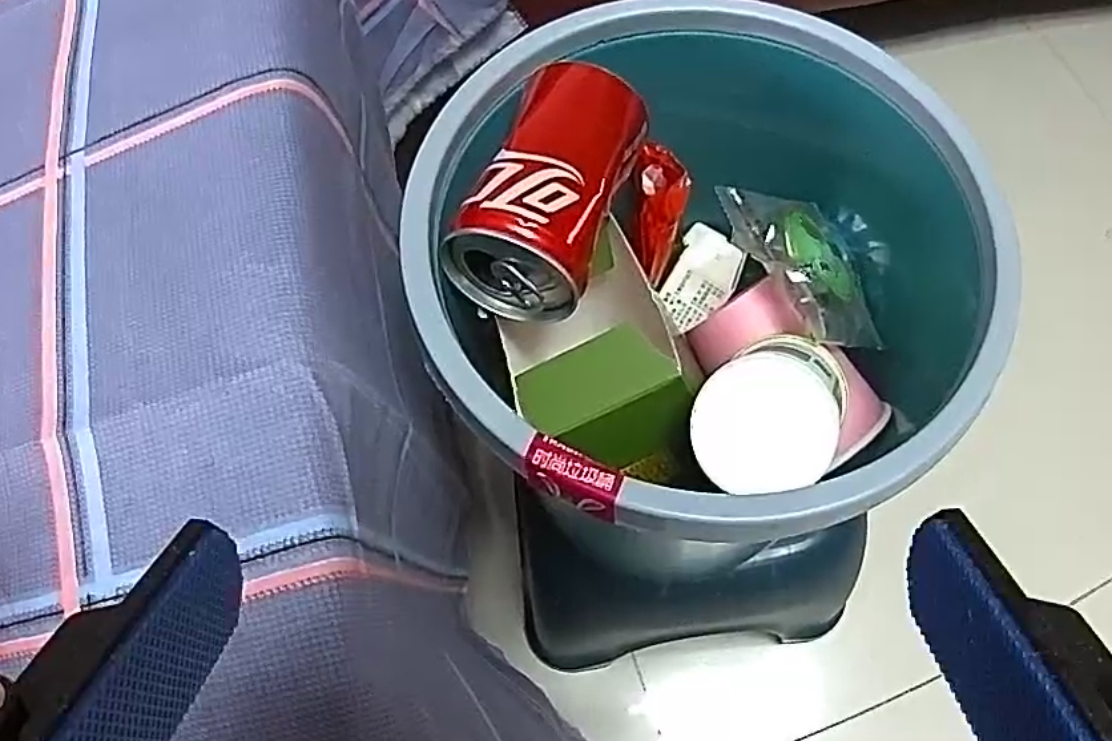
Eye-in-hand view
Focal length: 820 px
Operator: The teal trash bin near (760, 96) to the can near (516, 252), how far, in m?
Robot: 0.163 m
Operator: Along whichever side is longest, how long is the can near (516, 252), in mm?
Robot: 104 mm
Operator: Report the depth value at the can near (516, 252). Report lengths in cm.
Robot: 28.1 cm
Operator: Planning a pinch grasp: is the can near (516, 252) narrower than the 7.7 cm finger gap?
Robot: yes
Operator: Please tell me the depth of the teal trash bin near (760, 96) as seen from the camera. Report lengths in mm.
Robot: 373 mm
